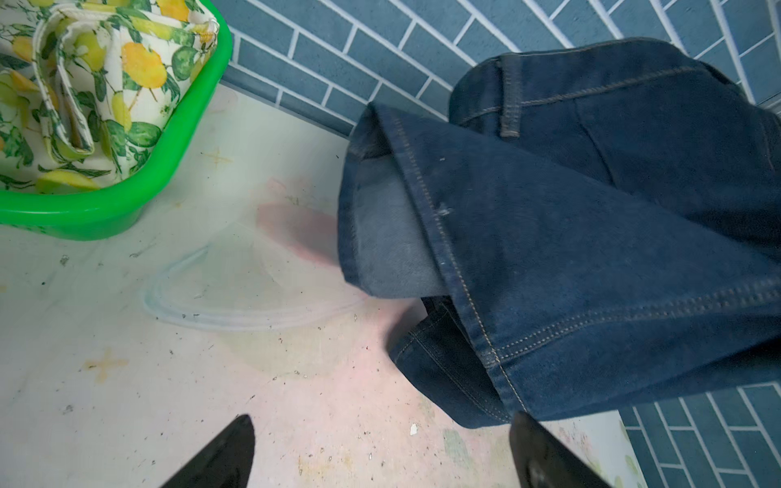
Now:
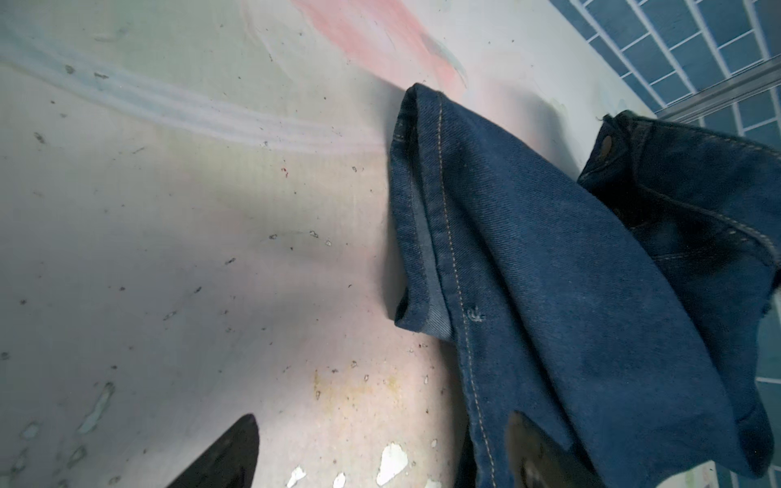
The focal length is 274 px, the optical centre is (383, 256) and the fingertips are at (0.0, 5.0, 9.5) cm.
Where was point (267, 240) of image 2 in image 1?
[271, 381]
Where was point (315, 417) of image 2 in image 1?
[299, 486]
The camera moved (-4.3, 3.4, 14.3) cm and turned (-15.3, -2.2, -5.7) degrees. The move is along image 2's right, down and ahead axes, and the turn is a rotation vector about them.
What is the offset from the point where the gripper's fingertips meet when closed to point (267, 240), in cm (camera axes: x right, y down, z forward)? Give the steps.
Match in image 1: (271, 381)
Lens distortion: small, but non-square pixels can throw off triangulation
Depth by eye ~ 13.6 cm
Right of the camera = (x - centre x) * depth / focal length = (267 - 383) * 13.6 / 274 = -5.8 cm
Down from the camera = (y - centre y) * depth / focal length = (240 - 256) * 13.6 / 274 = -0.8 cm
From the fingertips = (right, down, depth) - fingertips = (-5.8, -0.8, 13.6) - (0.0, 5.0, 9.5) = (-5.8, -5.8, 4.1) cm
Between the fingers? no
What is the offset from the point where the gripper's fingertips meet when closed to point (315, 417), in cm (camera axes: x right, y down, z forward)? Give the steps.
Match in image 1: (299, 486)
Lens distortion: small, but non-square pixels can throw off triangulation
Depth by eye ~ 13.6 cm
Right of the camera ~ -3.4 cm
Down from the camera ~ 7.5 cm
From the fingertips = (right, down, depth) - fingertips = (-3.4, 7.5, 13.6) - (0.0, 5.0, 9.5) = (-3.4, 2.5, 4.1) cm
Between the fingers? no
